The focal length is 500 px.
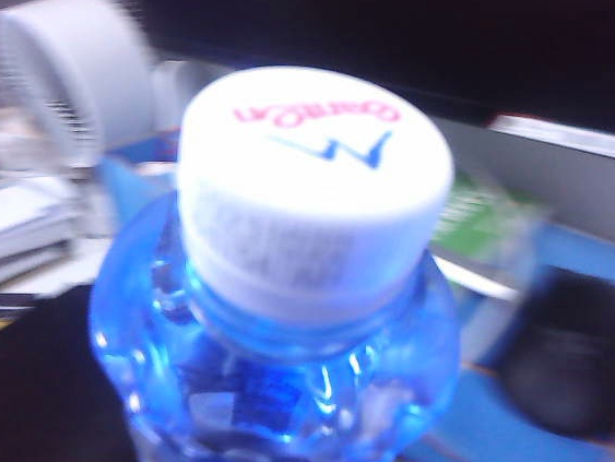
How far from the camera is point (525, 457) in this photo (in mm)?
261

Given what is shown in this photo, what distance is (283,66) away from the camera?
0.398 meters

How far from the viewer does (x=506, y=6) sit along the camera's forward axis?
10.63 inches

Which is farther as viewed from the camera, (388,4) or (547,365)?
(388,4)

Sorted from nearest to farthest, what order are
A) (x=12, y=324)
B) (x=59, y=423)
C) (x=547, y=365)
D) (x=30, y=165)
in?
(x=547, y=365) → (x=59, y=423) → (x=12, y=324) → (x=30, y=165)

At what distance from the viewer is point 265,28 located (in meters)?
0.391

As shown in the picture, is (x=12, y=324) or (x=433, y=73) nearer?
(x=433, y=73)

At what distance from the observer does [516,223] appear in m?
0.382

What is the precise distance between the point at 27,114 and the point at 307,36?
0.428 metres

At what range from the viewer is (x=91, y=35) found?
51.0cm

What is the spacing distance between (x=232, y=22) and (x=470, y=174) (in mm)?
243

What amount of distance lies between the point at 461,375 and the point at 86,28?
0.483m

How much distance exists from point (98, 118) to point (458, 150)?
1.201 feet

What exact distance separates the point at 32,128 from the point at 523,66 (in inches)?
23.03

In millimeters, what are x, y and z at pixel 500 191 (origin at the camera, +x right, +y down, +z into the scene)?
(165, -34, 422)

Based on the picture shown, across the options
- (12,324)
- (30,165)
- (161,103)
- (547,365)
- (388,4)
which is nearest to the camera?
(547,365)

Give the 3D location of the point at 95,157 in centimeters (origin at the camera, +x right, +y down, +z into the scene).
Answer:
(-23.6, -8.2, 55.6)

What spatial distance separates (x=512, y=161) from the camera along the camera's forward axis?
416 mm

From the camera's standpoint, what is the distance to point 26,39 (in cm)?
52.6

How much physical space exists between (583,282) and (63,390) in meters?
0.359

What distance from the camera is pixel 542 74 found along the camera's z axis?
0.276 metres

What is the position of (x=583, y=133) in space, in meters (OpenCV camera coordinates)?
(0.155, -0.054, 0.277)

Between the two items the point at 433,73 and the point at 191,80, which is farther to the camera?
the point at 191,80
